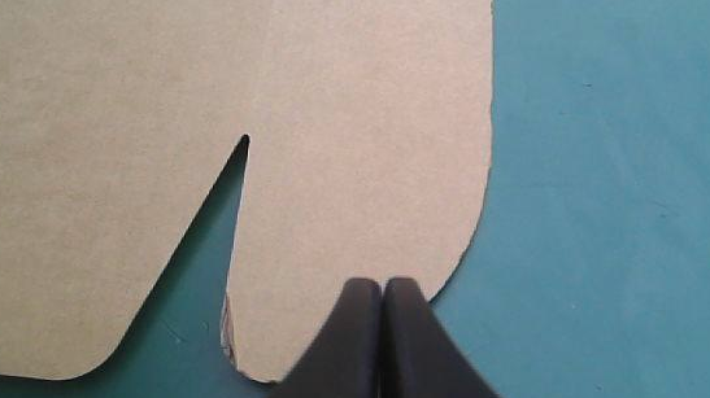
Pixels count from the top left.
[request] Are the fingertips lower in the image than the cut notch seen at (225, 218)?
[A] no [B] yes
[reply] B
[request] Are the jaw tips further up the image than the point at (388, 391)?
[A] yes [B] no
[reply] A
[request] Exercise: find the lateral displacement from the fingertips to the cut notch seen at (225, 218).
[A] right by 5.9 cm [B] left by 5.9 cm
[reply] B
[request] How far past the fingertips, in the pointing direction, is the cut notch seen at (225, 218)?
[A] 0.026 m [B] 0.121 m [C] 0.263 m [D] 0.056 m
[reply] B
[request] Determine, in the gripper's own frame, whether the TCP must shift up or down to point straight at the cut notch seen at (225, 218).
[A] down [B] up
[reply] A
